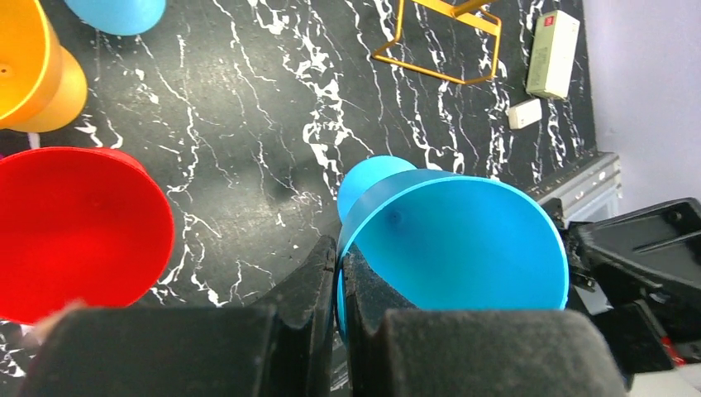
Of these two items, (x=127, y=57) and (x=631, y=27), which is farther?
(x=631, y=27)

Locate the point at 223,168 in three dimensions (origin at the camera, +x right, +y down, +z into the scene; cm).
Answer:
(-11.7, -3.3, 34.6)

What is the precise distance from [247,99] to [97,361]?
34.5 centimetres

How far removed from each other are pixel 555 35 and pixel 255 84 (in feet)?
1.419

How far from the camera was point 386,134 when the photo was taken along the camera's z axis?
43.0 centimetres

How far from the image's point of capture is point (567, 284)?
0.125m

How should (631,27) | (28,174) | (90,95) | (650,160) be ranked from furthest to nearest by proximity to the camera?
(650,160) → (631,27) → (90,95) → (28,174)

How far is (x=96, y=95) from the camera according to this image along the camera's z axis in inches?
11.40

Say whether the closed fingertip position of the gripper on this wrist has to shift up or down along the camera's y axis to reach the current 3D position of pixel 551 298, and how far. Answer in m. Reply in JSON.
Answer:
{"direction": "down", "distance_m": 0.018}

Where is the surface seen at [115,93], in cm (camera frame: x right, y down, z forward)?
(-19.1, -9.0, 29.6)

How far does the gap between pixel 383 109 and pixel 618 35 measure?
476mm

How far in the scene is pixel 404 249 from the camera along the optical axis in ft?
0.705

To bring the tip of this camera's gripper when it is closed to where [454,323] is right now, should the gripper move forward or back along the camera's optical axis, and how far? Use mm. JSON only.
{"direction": "back", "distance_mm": 116}

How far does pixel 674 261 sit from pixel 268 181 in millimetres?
327

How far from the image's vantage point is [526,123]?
20.78 inches

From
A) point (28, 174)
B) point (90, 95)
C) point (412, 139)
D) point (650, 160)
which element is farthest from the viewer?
point (650, 160)

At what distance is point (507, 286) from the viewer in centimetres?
15.3

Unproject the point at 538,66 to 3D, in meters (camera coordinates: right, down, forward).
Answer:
(0.285, -0.198, 0.519)

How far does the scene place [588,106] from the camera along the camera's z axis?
626mm

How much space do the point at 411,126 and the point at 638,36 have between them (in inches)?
17.52

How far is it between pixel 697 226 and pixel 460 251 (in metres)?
0.172

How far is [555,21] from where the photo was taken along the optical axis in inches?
19.68

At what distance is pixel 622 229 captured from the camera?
0.229 metres

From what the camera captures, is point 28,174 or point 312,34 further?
point 312,34

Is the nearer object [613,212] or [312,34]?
[312,34]

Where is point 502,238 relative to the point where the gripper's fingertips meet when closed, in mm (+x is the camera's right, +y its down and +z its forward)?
(71, -2, 5)

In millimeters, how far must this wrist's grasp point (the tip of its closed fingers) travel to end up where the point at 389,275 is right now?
59
